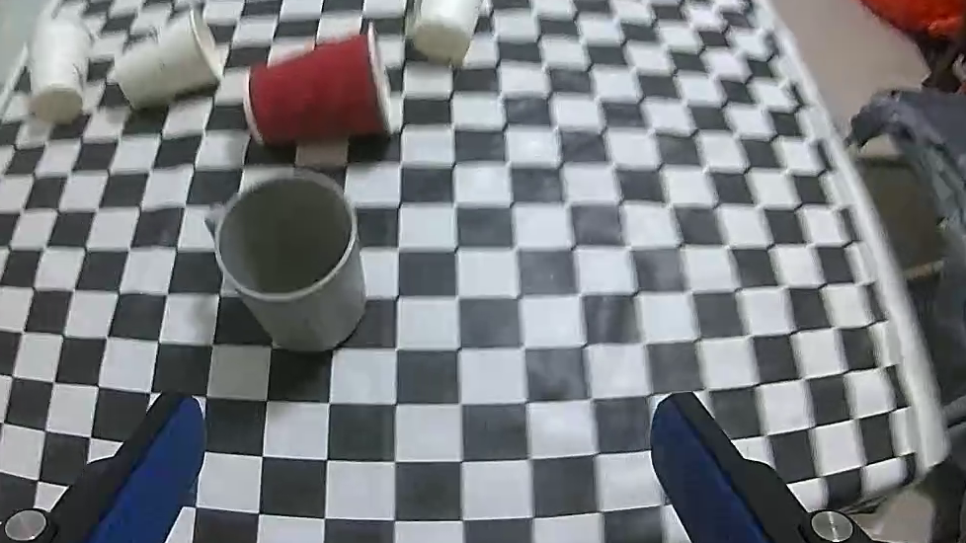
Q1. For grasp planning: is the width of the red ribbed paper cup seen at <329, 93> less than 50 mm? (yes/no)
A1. No.

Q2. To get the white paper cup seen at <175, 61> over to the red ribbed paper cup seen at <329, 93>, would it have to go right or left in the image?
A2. Right.

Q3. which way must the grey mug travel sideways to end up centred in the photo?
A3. Right.

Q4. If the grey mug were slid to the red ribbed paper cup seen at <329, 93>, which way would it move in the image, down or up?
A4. Up.

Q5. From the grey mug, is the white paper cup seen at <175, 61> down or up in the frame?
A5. Up.

